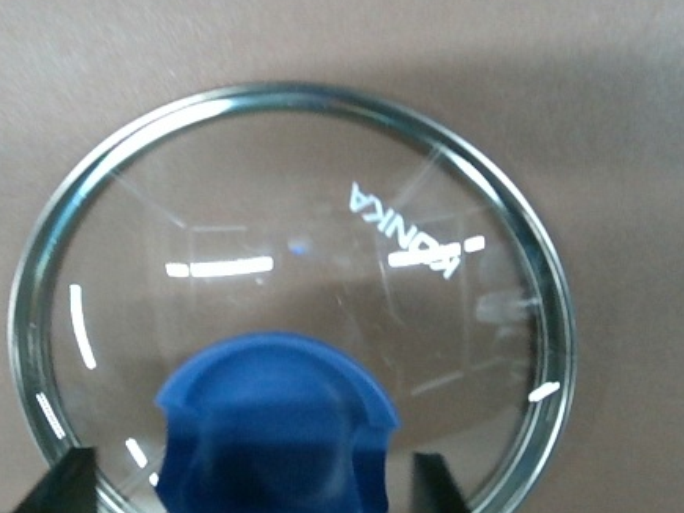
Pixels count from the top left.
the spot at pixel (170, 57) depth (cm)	17.1
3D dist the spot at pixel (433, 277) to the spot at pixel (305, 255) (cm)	3.9
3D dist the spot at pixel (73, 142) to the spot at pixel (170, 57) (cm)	3.9
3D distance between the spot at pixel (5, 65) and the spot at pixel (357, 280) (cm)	12.2
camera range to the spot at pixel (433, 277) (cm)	18.9
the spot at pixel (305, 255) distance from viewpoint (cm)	18.6
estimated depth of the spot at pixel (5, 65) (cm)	17.0
